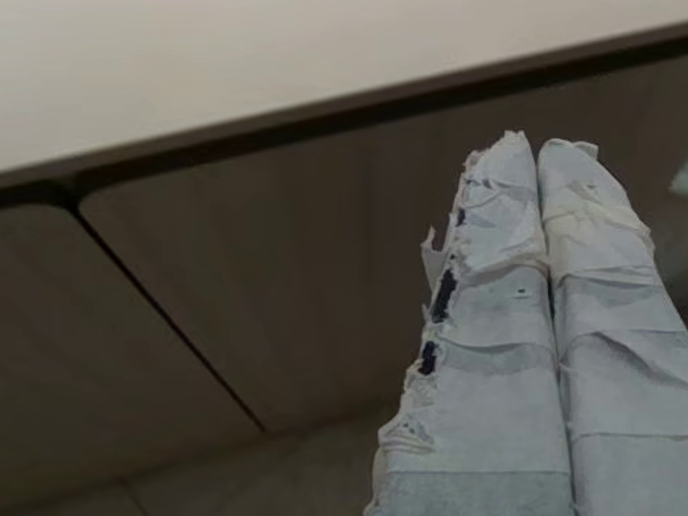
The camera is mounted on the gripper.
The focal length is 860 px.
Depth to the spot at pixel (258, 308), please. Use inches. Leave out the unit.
26.6
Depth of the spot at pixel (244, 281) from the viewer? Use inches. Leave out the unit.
24.1
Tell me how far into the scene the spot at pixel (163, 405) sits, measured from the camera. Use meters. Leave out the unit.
0.891
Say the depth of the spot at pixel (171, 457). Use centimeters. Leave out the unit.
116.9
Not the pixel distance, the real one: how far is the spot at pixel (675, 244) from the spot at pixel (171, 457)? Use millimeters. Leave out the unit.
700
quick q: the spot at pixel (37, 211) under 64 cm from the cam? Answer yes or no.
Yes.
